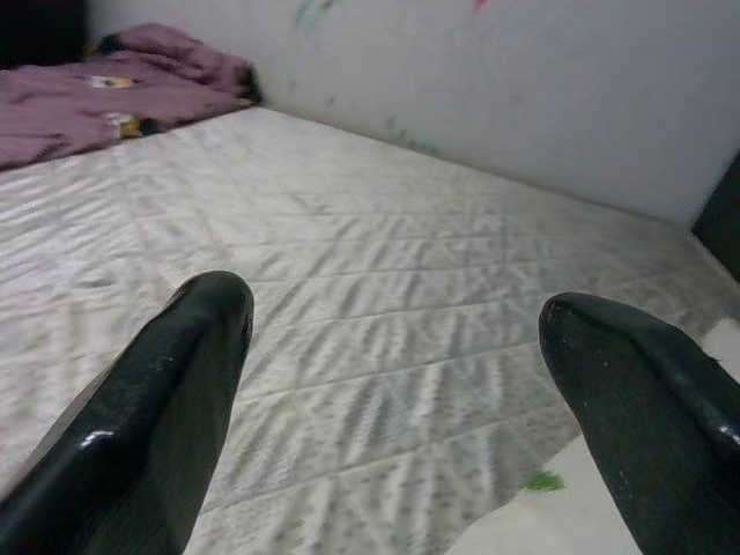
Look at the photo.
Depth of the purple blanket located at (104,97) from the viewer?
1.073 m
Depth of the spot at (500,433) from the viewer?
0.491 m
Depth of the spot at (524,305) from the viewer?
0.727 m
